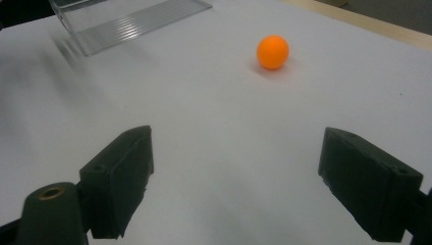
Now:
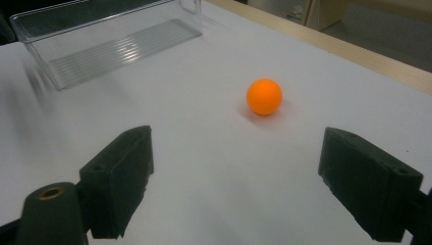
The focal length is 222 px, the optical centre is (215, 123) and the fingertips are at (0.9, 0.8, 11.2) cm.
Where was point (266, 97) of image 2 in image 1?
[274, 52]
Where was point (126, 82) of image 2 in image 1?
[148, 47]
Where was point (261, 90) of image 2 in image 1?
[270, 46]
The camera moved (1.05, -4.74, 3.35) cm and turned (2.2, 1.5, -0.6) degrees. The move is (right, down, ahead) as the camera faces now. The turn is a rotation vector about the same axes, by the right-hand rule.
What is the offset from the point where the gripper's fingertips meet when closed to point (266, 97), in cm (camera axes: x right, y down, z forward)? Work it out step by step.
In image 1: (274, 52)
Lens distortion: small
With the camera's turn undone = (274, 52) rotated by (-2.2, -1.5, 0.6) degrees = (268, 62)
Parallax in y = 62 - 97 = -35 px
Pixels from centre = 62 - 123 = -61 px
Depth = (focal length * move down - pixels from centre * move ahead) / parallax = (222 * (-4.74) - (-61) * 3.35) / (-35) = (-1052.28 - (-204.35)) / (-35) = -847.93 / (-35) = 24.2 cm
Right of the camera = (x - centre x) * depth / focal length = (266 - 215) * 24.2 / 222 = 5.6 cm
Down from the camera = (y - centre y) * depth / focal length = (97 - 123) * 24.2 / 222 = -2.8 cm
Offset = (right, down, depth) - fingertips = (5.6, -2.8, 24.2) - (0.9, 0.8, 11.2) = (4.7, -3.6, 13.0) cm
Would the fingertips close on that exact spot? no
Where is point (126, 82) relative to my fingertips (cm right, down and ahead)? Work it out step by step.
In image 1: (148, 47)
Lens distortion: small
With the camera's turn undone = (148, 47) rotated by (-2.2, -1.5, 0.6) degrees = (143, 55)
Parallax in y = 55 - 82 = -27 px
Pixels from centre = 55 - 123 = -68 px
Depth = (focal length * move down - pixels from centre * move ahead) / parallax = (222 * (-4.74) - (-68) * 3.35) / (-27) = (-1052.28 - (-227.8)) / (-27) = -824.48 / (-27) = 30.5 cm
Right of the camera = (x - centre x) * depth / focal length = (126 - 215) * 30.5 / 222 = -12.2 cm
Down from the camera = (y - centre y) * depth / focal length = (82 - 123) * 30.5 / 222 = -5.6 cm
Offset = (right, down, depth) - fingertips = (-12.2, -5.6, 30.5) - (0.9, 0.8, 11.2) = (-13.1, -6.4, 19.3) cm
Would the fingertips close on that exact spot? no
